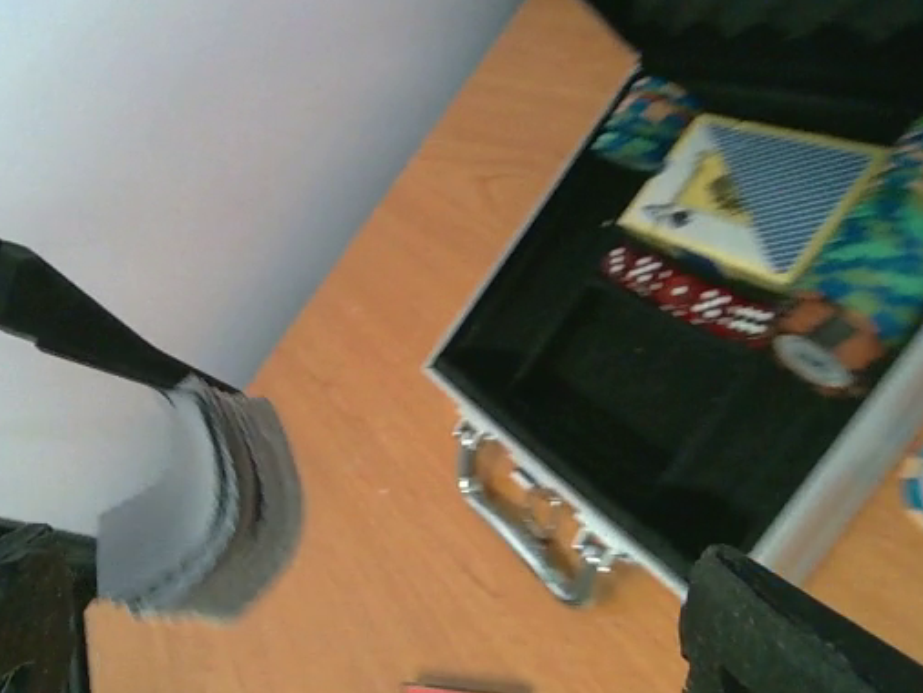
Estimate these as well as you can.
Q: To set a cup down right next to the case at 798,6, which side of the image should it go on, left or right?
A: Right
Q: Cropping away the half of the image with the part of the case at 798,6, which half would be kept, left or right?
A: Left
